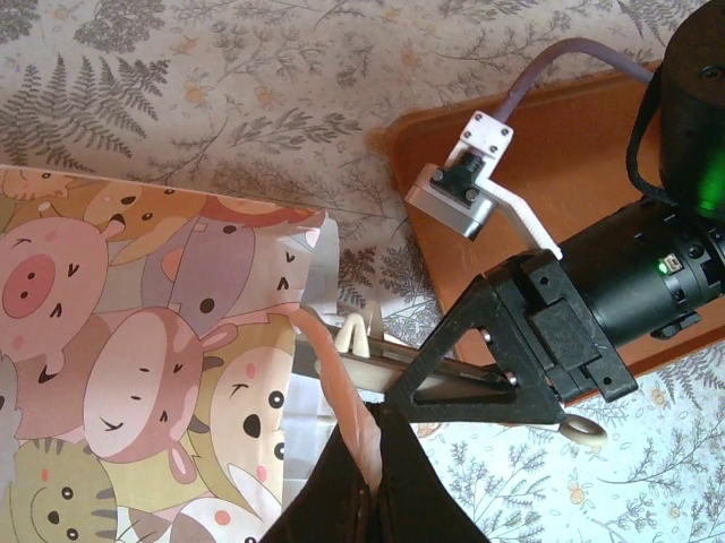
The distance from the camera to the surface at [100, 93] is 0.348 m.
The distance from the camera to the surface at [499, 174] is 0.394 m.
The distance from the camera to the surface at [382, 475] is 0.064 m.
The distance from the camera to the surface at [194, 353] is 0.149 m.
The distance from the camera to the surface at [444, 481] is 0.344 m.
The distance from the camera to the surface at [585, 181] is 0.409 m.
